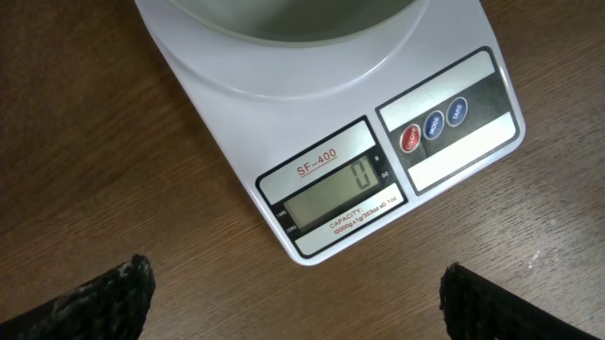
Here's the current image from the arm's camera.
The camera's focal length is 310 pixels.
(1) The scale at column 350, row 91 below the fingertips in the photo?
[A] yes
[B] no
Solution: [B] no
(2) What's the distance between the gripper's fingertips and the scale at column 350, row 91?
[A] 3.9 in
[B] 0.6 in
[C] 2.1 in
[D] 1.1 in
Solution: [A] 3.9 in
